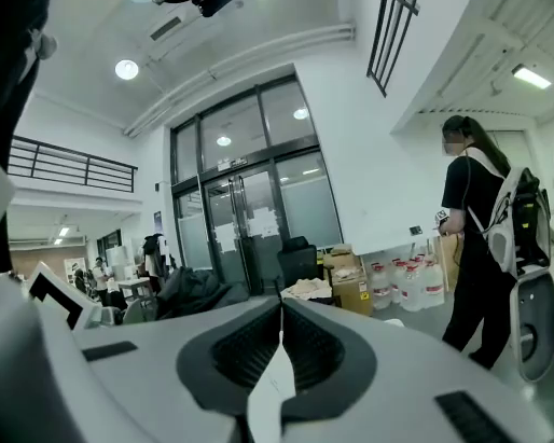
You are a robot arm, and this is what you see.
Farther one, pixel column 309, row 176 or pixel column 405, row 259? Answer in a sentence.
Ranking pixel column 309, row 176 and pixel column 405, row 259 by depth, the farther comes out as pixel column 309, row 176.

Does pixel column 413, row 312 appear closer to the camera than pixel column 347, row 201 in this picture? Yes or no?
Yes.

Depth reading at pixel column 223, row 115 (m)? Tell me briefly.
Pixel column 223, row 115 lies at roughly 3.3m from the camera.

